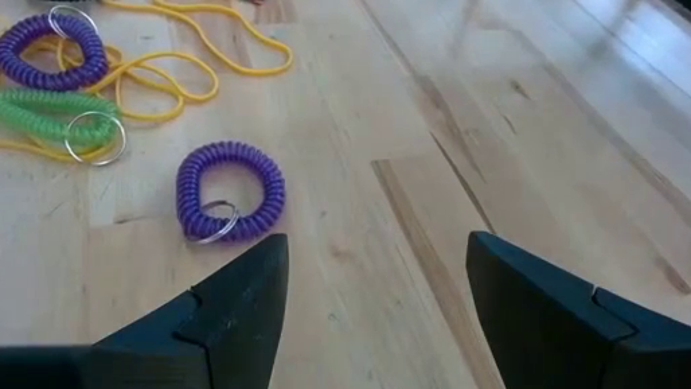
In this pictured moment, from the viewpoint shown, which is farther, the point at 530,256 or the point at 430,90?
the point at 430,90

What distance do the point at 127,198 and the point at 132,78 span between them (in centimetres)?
7.8

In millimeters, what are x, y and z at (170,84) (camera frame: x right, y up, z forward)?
(-96, 60, 237)

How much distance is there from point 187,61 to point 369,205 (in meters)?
0.136

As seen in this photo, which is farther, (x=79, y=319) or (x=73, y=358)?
(x=79, y=319)

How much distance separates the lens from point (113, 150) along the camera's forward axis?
0.205 metres

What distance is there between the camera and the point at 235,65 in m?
0.255

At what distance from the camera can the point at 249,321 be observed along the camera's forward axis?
0.247ft

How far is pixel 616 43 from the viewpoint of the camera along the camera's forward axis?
35.9 centimetres

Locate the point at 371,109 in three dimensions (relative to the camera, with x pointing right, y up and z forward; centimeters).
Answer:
(1.5, 4.9, 25.5)

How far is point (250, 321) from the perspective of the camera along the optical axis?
0.076 metres

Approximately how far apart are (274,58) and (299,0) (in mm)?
73

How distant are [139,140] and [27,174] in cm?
4.8

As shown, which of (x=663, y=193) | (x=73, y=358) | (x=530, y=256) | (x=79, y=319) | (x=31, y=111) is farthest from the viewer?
(x=663, y=193)

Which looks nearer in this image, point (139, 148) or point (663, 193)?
point (139, 148)

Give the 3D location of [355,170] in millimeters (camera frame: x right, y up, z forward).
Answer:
(5, 13, 228)

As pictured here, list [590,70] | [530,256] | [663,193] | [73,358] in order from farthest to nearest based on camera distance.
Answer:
[590,70] → [663,193] → [530,256] → [73,358]

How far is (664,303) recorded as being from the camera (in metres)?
0.215

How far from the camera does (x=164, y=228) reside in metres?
0.189

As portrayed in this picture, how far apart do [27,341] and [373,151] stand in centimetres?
16.9

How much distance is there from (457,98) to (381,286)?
0.140m

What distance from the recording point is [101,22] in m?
0.259

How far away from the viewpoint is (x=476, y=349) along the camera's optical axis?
0.610 ft
